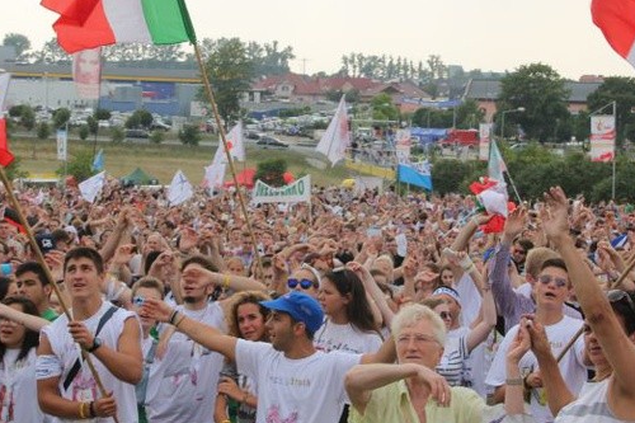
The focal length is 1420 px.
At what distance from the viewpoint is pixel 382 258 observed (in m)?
11.2

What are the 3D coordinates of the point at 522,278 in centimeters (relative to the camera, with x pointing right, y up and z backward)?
(154, -50, -1076)

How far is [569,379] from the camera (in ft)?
21.9

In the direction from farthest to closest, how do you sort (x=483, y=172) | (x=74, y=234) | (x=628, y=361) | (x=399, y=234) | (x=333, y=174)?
1. (x=333, y=174)
2. (x=483, y=172)
3. (x=399, y=234)
4. (x=74, y=234)
5. (x=628, y=361)

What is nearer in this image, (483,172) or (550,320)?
(550,320)

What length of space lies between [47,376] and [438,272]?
408 centimetres

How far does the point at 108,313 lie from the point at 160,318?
0.69 meters

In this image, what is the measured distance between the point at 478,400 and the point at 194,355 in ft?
9.18

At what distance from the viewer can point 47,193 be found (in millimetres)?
39929

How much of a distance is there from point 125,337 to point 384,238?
1046cm

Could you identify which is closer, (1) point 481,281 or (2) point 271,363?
(2) point 271,363

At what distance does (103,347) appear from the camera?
21.0 feet

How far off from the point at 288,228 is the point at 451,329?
39.0 ft

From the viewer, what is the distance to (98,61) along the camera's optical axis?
34385 millimetres

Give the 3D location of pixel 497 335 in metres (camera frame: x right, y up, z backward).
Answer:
(1.12, -0.77, -8.93)

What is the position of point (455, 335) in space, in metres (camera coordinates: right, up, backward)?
(0.78, -0.71, -8.16)

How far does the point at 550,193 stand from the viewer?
4801 millimetres

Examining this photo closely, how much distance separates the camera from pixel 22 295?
7624mm

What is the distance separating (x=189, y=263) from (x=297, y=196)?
523 inches

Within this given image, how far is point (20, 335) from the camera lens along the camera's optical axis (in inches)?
293

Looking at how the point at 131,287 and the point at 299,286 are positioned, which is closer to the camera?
the point at 299,286

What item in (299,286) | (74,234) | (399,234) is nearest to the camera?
(299,286)

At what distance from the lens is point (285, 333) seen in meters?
6.16
